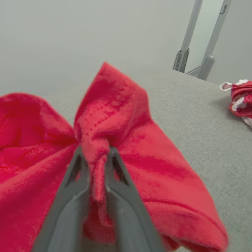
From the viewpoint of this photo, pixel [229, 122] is 423 millimeters away.
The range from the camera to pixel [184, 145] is 336 millimeters.
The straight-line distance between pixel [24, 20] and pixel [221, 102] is 519 millimeters.
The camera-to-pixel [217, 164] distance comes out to 318 millimeters.
